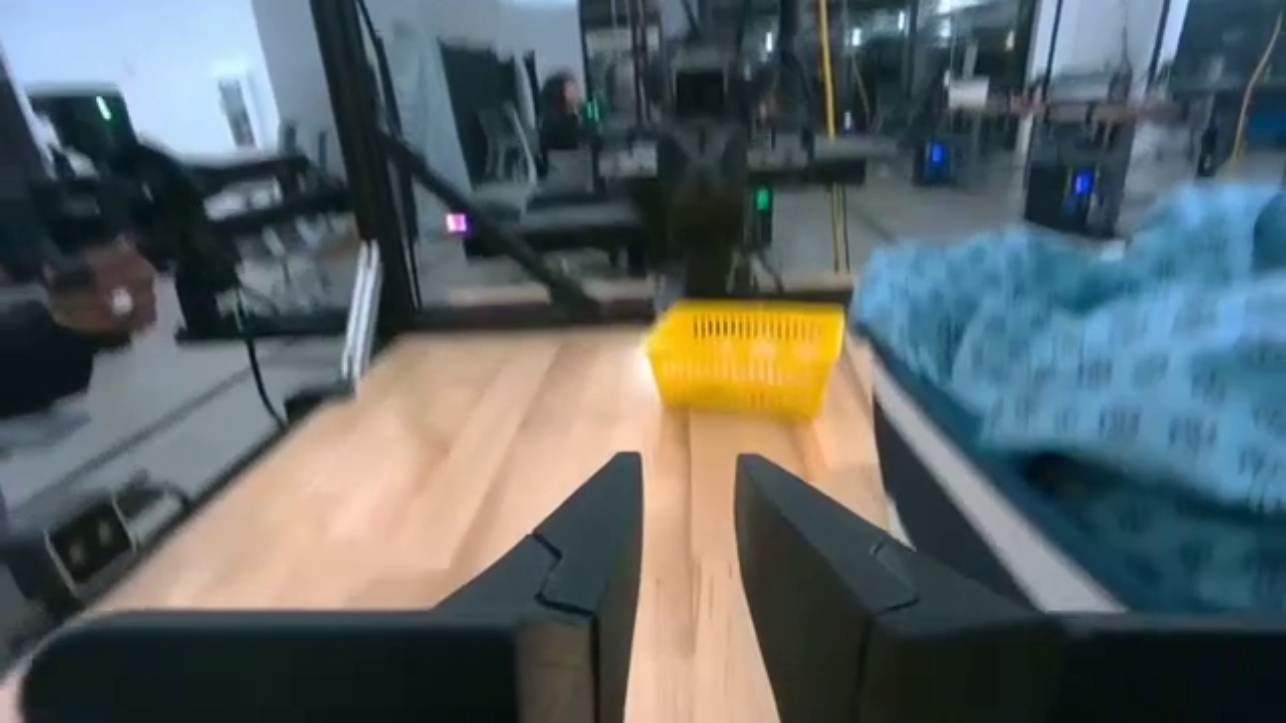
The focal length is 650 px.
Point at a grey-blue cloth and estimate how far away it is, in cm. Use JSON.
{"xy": [1110, 358], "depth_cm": 16.9}
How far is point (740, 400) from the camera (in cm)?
51.7
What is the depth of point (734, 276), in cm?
73.3
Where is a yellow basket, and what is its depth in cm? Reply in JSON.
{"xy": [744, 354], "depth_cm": 49.8}
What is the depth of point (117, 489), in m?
0.388
